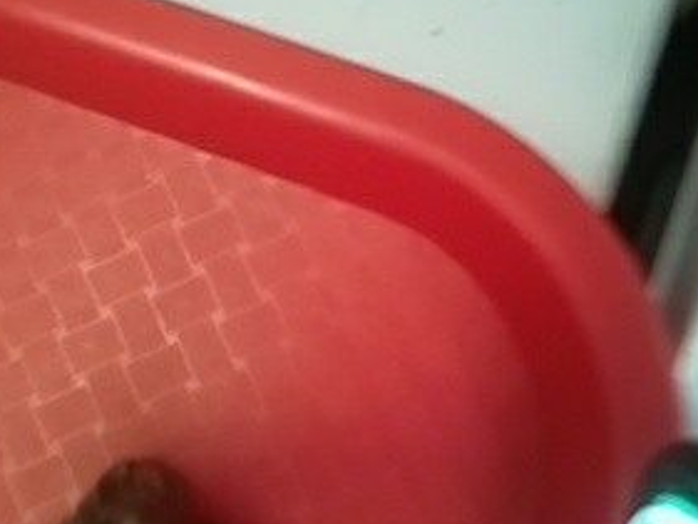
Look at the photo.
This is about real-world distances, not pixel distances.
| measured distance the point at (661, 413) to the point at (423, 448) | 3.7 centimeters. |
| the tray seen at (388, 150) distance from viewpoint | 12.2 centimeters. |
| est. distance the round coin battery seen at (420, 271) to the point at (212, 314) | Not in this picture. |
